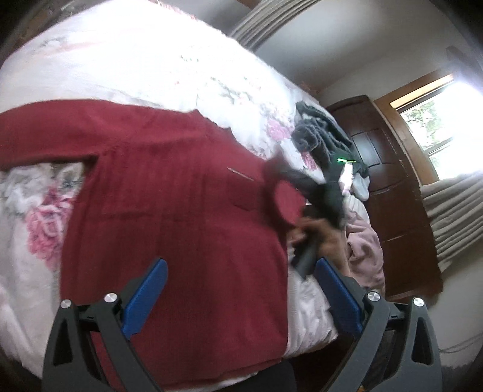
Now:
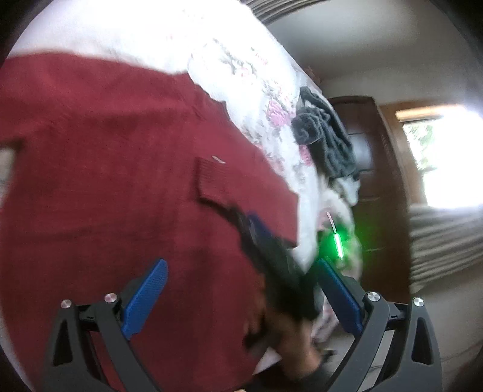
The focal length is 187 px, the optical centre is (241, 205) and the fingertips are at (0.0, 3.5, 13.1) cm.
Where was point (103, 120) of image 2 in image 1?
[148, 146]
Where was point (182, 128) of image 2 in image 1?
[201, 150]
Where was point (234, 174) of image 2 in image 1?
[245, 179]
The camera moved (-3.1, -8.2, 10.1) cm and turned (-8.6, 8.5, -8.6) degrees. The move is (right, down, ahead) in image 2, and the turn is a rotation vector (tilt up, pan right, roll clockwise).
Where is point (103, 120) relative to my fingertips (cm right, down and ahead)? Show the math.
In image 1: (148, 146)
Lens distortion: too large to triangulate
Depth ~ 17.5 cm
Right of the camera ~ -18.0 cm
Down from the camera ~ -11.2 cm
From the fingertips = (right, down, depth) - fingertips = (-18.0, -11.2, 17.5) - (0.0, 3.5, 13.1) = (-18.0, -14.7, 4.4) cm
Between the fingers? no
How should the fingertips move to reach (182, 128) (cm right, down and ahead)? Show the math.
In image 1: (201, 150)
Lens distortion: too large to triangulate
Depth ~ 28.8 cm
Right of the camera ~ -10.0 cm
Down from the camera ~ -13.1 cm
From the fingertips = (right, down, depth) - fingertips = (-10.0, -13.1, 28.8) - (0.0, 3.5, 13.1) = (-10.0, -16.6, 15.7) cm
Between the fingers? no
